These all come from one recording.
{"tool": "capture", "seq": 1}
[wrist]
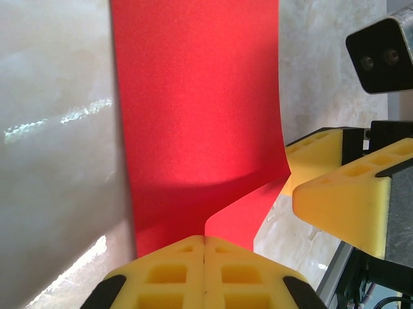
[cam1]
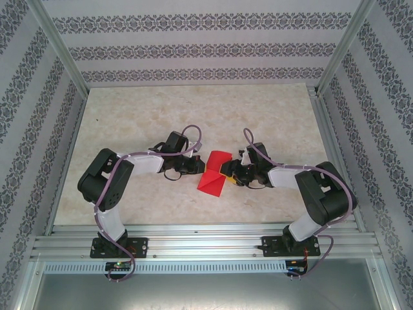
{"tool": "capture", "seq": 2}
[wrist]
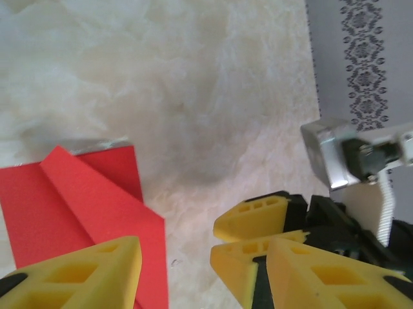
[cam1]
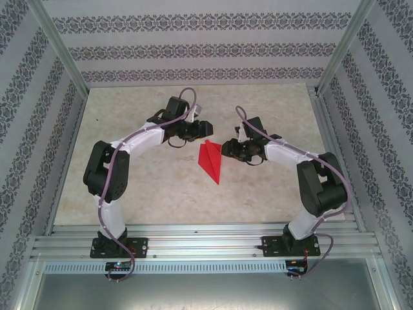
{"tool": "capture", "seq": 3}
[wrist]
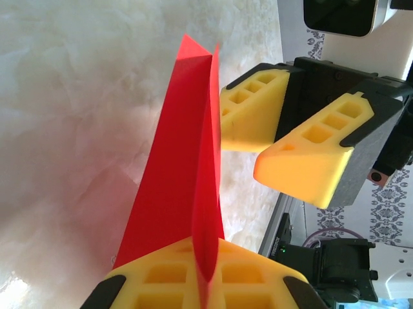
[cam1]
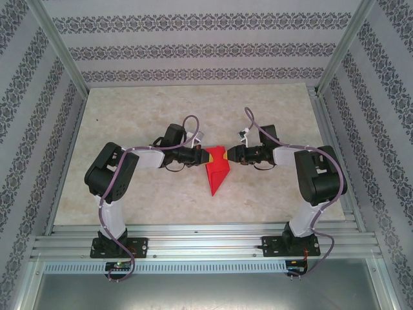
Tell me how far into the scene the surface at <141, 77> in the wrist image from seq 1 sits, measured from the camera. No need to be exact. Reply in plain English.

Depth: 105 mm.

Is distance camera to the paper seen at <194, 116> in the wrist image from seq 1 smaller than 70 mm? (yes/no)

No.

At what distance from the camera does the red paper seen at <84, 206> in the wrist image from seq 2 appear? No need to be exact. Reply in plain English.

Roughly 178 mm from the viewpoint.

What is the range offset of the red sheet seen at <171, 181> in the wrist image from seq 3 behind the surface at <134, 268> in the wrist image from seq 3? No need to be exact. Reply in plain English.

Looks like 45 mm.

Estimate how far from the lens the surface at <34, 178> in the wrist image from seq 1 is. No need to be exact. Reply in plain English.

Approximately 83 mm.

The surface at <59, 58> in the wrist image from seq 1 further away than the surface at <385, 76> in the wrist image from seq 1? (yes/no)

No.

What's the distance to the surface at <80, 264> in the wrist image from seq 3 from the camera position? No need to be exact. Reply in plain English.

Roughly 125 mm from the viewpoint.

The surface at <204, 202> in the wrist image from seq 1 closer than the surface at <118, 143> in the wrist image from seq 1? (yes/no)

No.

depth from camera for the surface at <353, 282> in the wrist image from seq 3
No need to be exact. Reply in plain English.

344 mm, roughly.

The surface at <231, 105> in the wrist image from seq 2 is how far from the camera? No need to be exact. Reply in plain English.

The surface at <231, 105> in the wrist image from seq 2 sits about 313 mm away.

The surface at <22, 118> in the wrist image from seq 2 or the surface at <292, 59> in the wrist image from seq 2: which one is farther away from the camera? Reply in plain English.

The surface at <292, 59> in the wrist image from seq 2 is farther.

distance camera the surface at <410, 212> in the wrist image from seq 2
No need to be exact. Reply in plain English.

Depth: 558 mm.

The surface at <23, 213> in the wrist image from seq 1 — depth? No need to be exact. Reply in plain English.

It's roughly 82 mm from the lens.

